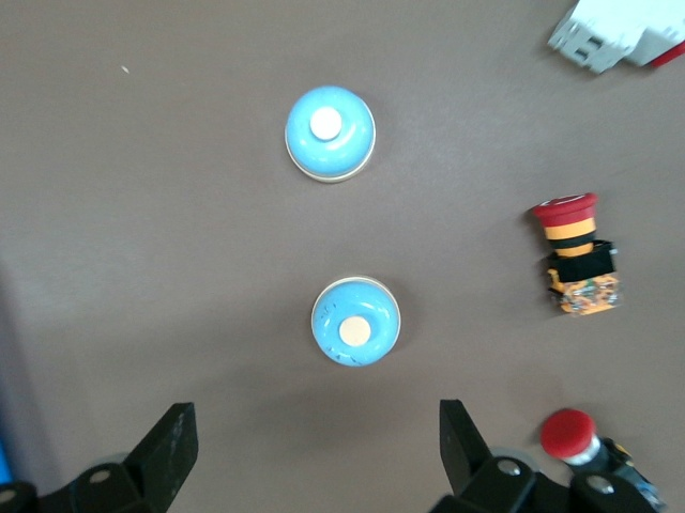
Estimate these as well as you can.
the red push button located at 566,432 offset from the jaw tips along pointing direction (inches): 4.2
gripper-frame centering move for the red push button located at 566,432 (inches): 6.4 to the right, 2.9 down
